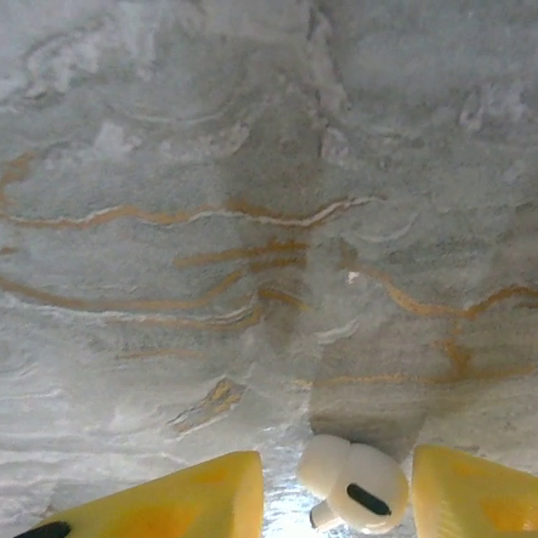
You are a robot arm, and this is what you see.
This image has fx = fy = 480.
### Figure out the distance from the fingertips to the white earbud at (355, 490). Use mm.
5

